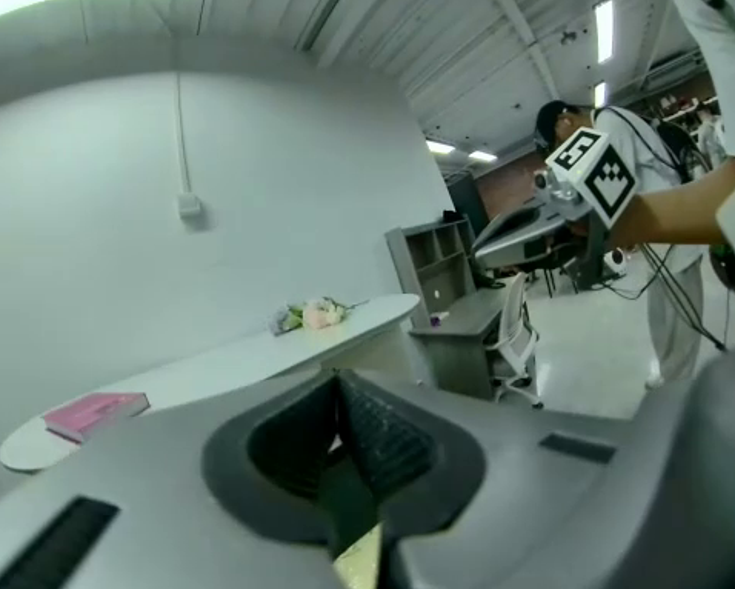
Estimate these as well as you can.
[request] Does the spot at pixel (234, 294) lie farther from the camera than the spot at pixel (365, 257)?
[reply] no
[request] Does the spot at pixel (428, 289) lie farther from the camera than the spot at pixel (240, 82)?
[reply] yes
[request] Does the spot at pixel (386, 143) lie farther from the camera than the spot at pixel (145, 285)?
[reply] yes
[request] Guess how far the spot at pixel (337, 200) is from the lens. In millimetres, please.
[reply] 1193 mm
